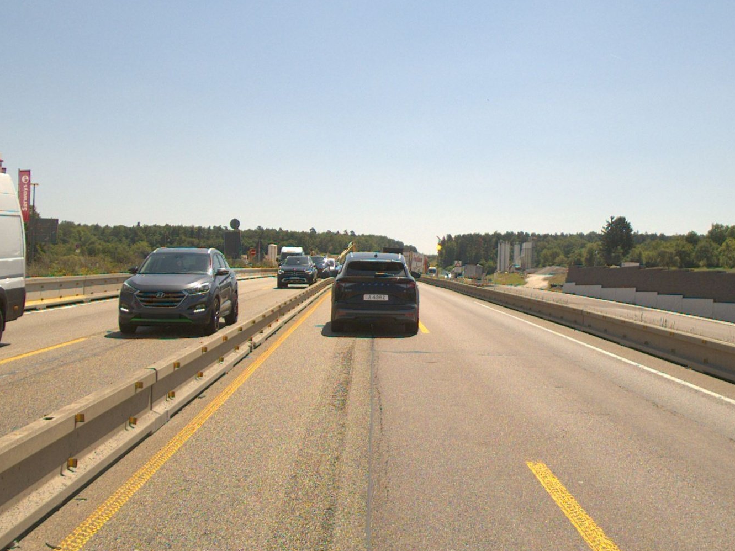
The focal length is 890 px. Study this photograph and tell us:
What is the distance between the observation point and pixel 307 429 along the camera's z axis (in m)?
7.97

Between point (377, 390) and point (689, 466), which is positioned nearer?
point (689, 466)

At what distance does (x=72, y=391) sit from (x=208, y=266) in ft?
32.1

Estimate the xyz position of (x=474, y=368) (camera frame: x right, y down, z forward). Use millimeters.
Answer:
(1500, 1248, 12544)

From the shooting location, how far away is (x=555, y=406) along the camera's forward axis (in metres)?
9.48

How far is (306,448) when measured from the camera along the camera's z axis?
23.5ft

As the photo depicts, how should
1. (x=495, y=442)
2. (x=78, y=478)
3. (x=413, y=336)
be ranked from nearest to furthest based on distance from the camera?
(x=78, y=478), (x=495, y=442), (x=413, y=336)

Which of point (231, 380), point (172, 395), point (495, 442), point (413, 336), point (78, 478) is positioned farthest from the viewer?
point (413, 336)

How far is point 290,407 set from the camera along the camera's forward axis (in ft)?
30.1

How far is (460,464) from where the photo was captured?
6.70 meters

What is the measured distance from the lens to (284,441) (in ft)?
24.5

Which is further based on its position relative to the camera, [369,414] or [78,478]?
[369,414]

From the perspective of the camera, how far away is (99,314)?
2315 cm

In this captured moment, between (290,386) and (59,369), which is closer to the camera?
(290,386)

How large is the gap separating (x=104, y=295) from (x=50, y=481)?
25800 mm

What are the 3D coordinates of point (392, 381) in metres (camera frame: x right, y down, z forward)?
(0.32, 1.25, 11.05)

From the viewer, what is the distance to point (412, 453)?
7.03m

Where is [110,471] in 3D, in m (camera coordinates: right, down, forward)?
(-1.81, 1.32, 6.36)

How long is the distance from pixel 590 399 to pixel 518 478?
12.9 feet

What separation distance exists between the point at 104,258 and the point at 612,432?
96.9 feet

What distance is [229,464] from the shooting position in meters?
6.62

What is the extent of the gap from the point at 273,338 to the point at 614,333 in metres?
7.36

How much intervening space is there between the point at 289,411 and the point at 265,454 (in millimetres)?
1853
